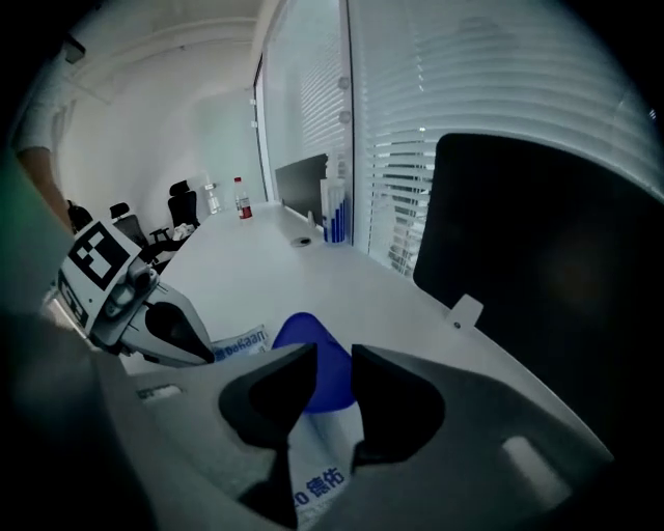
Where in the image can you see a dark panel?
[538,259]

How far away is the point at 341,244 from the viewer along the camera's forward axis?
0.458 meters

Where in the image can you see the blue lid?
(333, 373)

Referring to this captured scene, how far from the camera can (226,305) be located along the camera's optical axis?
0.251 metres

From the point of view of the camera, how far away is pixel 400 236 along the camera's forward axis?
0.313 meters

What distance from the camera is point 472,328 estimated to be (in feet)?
0.551

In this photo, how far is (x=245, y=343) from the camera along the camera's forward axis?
18.1 cm

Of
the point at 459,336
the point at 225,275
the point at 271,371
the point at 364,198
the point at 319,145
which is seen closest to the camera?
the point at 271,371

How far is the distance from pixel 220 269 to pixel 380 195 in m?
0.437

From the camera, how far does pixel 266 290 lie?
288mm

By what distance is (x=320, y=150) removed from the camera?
0.483m

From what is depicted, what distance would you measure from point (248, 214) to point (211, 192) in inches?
69.71

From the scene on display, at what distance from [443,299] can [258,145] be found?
93.04 inches

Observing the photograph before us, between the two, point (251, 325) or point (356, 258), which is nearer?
point (251, 325)

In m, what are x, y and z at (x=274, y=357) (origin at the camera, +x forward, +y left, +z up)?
(0.077, 0.033, -0.052)

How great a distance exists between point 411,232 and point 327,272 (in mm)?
191

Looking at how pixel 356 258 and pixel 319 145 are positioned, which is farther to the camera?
pixel 319 145

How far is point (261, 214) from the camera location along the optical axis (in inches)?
33.05

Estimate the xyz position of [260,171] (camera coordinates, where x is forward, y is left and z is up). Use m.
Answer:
(1.769, 0.951, 1.217)
